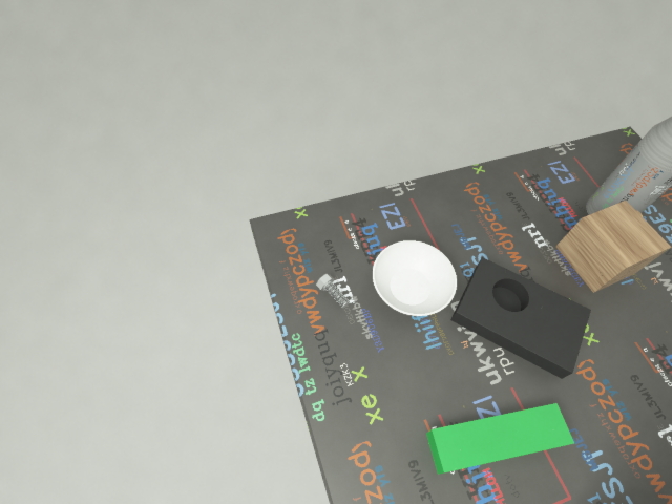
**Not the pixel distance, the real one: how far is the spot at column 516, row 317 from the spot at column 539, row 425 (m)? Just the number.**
0.096

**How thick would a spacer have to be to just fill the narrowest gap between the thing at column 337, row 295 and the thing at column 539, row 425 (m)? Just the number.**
0.134

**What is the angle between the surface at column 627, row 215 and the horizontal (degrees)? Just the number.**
0

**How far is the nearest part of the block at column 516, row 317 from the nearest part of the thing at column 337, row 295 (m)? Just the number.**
0.101

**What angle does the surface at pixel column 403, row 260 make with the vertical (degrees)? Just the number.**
47

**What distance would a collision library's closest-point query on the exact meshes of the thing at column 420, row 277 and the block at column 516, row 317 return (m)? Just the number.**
0.010

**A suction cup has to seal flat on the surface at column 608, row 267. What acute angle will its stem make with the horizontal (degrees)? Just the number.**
1

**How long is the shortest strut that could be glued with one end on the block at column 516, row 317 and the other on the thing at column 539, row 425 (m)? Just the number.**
0.033

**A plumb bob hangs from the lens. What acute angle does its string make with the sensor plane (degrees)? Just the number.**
59

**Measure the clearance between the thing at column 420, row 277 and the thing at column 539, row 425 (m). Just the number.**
0.096

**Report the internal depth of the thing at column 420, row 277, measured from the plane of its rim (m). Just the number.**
0.022

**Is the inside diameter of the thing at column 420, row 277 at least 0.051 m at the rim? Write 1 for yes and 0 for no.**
1

